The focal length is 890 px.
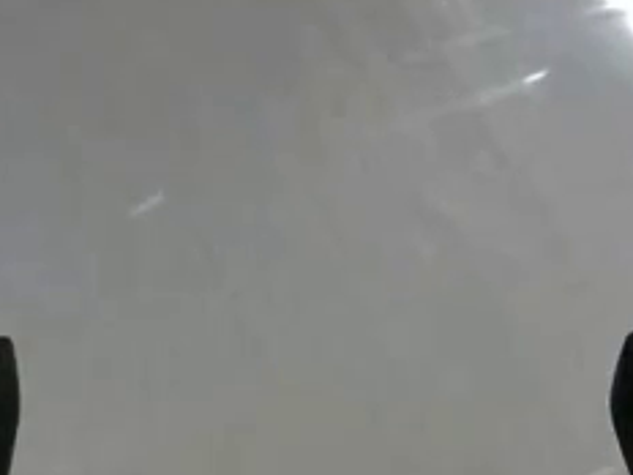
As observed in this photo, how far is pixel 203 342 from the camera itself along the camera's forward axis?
271 millimetres

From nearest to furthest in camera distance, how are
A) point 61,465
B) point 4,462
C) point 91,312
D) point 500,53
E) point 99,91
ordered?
point 4,462 → point 61,465 → point 91,312 → point 99,91 → point 500,53

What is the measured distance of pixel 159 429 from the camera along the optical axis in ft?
0.832

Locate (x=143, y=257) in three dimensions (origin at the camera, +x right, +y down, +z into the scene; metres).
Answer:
(-0.057, 0.007, 0.286)

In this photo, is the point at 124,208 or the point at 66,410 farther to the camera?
the point at 124,208

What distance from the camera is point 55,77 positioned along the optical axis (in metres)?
0.326

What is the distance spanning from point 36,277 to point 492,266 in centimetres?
15.0

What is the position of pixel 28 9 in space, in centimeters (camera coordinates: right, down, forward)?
(-11.5, -9.1, 34.6)

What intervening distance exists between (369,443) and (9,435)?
17.0 centimetres

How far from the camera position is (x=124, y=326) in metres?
0.271

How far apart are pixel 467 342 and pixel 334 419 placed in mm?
52

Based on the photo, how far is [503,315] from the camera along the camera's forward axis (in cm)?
29.4

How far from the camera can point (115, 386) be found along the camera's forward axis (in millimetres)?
259

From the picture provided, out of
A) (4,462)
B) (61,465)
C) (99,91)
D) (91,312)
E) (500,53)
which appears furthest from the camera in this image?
(500,53)

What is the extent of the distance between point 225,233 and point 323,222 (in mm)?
34

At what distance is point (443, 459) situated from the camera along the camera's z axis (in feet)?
0.858

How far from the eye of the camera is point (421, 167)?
32.6cm

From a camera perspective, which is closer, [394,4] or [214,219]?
[214,219]

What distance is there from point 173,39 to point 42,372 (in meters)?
0.150

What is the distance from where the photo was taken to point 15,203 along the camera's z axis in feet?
0.954

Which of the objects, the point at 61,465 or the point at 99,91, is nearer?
the point at 61,465

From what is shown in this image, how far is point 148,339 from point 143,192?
0.057 meters

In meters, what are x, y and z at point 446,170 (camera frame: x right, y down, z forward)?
(0.046, -0.024, 0.327)
